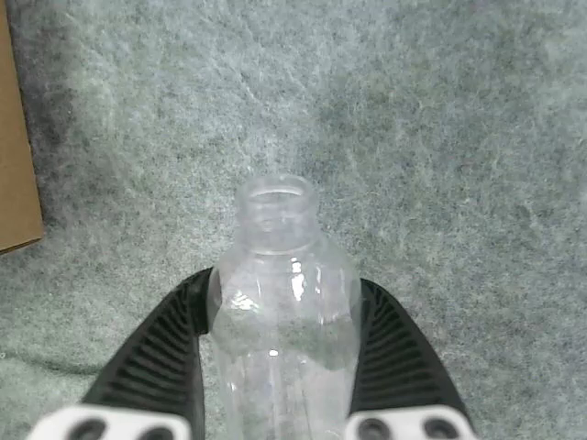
The camera sees point (454, 184) at a depth of 19 centimetres.
The depth offset of point (114, 255) relative to point (130, 383) is 11 centimetres.
Along the camera's viewing axis, point (182, 237) is 19 centimetres out.
Point (193, 27) lies at a distance from point (558, 344) of about 22 centimetres.
In camera coordinates, point (548, 19) has a depth of 18 centimetres.
Along the camera's viewing axis, point (193, 27) is 18 centimetres out.
Looking through the camera, point (558, 344) is about 19 centimetres away.
